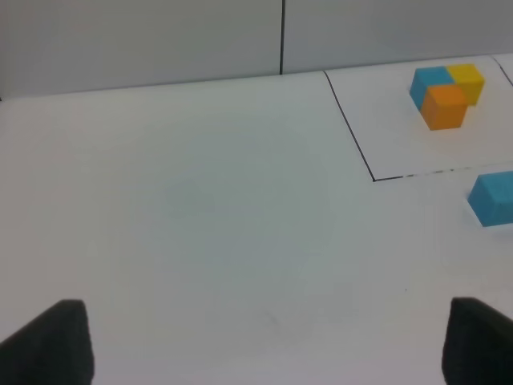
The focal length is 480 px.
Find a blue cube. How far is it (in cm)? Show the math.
Position in the image: (493, 198)
Endpoints: (490, 173), (490, 226)
Apparent size = 226 - 173 = 53 px
Physical size ~ 5.5 cm
Distance from the camera = focal length * physical size / apparent size = 480 * 5.5 / 53 = 49.8 cm
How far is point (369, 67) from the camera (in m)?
0.70
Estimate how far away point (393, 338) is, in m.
0.43
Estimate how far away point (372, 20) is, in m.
0.66
